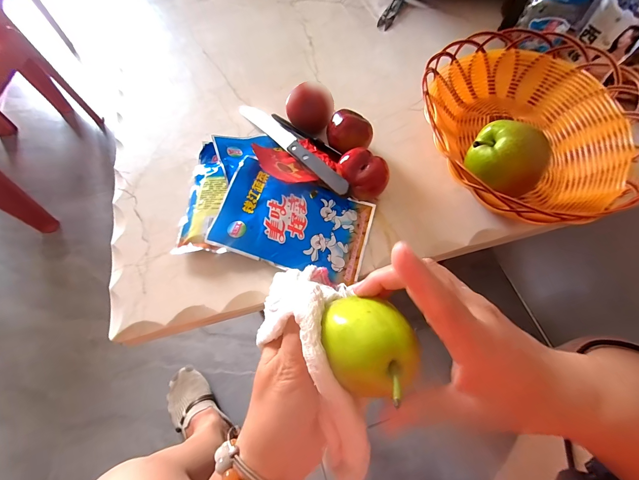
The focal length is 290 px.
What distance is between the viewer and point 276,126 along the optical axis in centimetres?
34.8

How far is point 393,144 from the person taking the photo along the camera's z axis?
364 millimetres

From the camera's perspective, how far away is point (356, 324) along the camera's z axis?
0.180 metres

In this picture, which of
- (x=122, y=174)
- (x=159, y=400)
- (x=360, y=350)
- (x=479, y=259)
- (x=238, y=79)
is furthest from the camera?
(x=479, y=259)

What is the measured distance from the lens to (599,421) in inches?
6.41

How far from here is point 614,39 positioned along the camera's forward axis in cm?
35.3

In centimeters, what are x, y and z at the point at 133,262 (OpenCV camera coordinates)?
(-18.3, 2.2, 28.9)

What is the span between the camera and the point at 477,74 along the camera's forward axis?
37.2 centimetres

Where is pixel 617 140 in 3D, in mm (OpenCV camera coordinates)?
(295, -98, 290)

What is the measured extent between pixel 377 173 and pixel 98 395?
2.475 feet

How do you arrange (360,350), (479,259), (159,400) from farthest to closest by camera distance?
(479,259), (159,400), (360,350)

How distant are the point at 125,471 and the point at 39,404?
554 mm

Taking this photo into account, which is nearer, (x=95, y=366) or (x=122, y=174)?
(x=122, y=174)

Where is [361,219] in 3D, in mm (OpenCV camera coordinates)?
(43, -21, 305)

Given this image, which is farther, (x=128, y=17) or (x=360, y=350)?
(x=128, y=17)

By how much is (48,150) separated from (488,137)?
1.257 m

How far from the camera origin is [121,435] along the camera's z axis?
60.9cm

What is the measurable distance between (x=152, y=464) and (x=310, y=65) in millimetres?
507

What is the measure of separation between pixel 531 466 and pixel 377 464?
1.180 feet

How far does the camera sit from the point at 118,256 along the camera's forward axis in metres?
0.291

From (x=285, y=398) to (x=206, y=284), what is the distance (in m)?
0.136

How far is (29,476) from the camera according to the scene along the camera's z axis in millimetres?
553

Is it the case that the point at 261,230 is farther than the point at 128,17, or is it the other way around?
the point at 128,17
